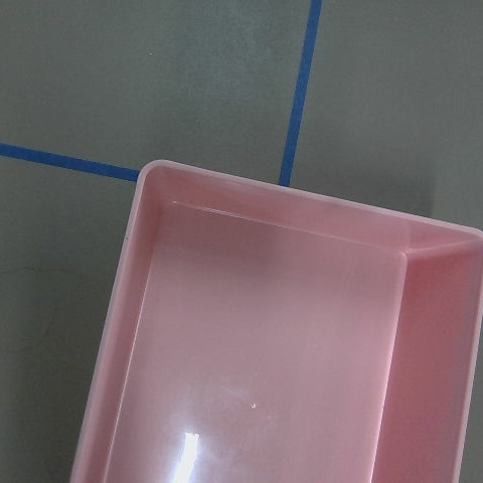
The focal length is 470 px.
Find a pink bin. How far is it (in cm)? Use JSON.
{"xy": [292, 329], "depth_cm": 40.4}
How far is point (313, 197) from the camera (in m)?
0.310
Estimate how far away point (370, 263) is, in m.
0.415
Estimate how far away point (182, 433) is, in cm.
38.8
